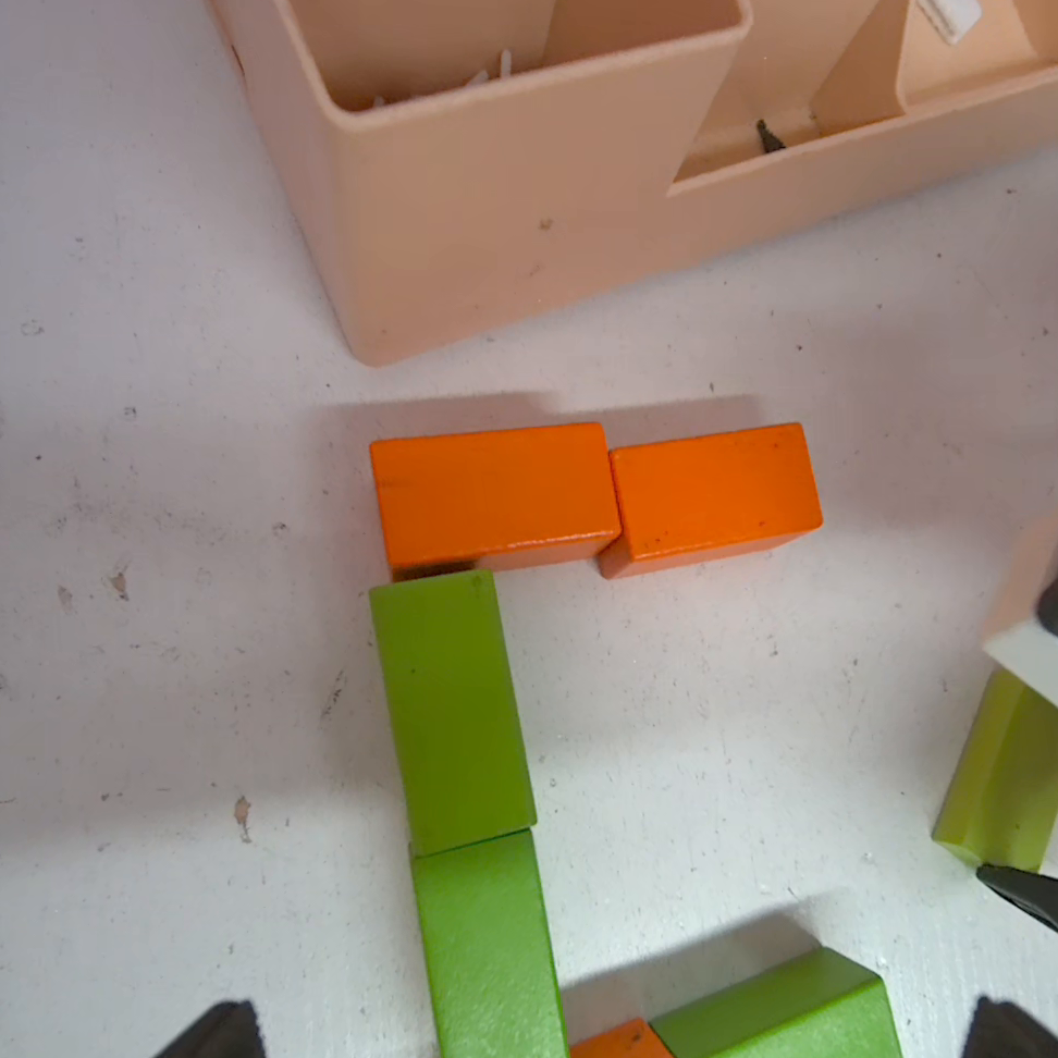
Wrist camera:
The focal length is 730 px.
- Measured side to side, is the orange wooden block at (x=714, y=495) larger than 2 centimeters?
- Yes.
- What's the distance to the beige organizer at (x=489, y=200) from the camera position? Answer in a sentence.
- Its depth is about 15 centimeters.
